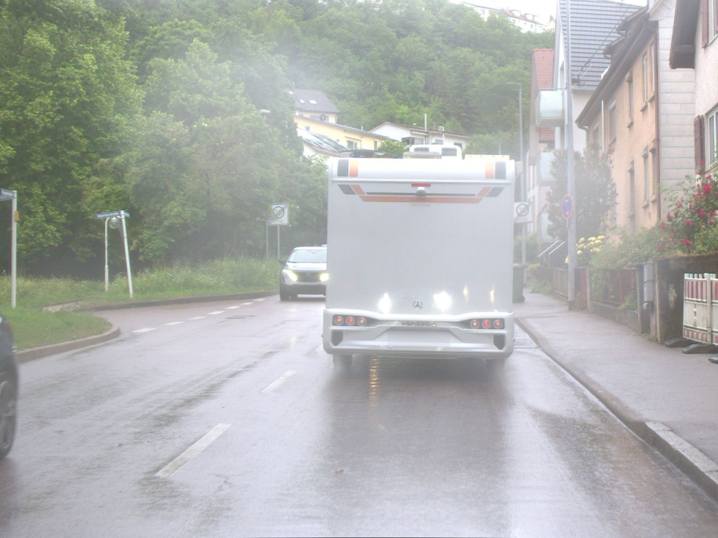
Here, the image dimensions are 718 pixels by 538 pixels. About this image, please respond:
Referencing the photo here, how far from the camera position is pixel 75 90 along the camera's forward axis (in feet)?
198

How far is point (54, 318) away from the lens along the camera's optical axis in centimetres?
2558

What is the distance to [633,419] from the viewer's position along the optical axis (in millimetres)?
13862

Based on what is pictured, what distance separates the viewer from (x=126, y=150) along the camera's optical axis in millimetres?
61113

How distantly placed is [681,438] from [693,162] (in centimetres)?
2942

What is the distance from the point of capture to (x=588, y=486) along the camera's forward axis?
1014 centimetres

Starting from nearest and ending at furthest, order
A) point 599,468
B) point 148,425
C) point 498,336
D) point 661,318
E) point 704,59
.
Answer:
point 599,468
point 148,425
point 498,336
point 661,318
point 704,59

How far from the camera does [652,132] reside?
4439 cm

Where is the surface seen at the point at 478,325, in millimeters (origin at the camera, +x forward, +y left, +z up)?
(17473, -1359, -637)

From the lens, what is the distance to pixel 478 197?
17517 mm

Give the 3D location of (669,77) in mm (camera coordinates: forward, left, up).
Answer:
(42022, -8501, 5201)

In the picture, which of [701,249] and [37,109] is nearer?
[701,249]

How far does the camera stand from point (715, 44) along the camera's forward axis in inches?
1345

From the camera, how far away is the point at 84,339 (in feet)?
74.9

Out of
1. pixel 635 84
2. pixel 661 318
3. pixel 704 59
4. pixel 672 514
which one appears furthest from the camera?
pixel 635 84

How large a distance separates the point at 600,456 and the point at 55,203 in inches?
1942

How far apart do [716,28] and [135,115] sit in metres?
31.5

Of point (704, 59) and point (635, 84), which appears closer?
point (704, 59)

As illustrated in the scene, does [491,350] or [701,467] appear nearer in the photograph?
[701,467]

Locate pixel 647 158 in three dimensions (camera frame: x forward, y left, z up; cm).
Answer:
(4585, -861, 329)

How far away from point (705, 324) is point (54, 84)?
41.4 metres

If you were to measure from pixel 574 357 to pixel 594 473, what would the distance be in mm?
10883

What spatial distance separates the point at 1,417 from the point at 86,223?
5954 centimetres
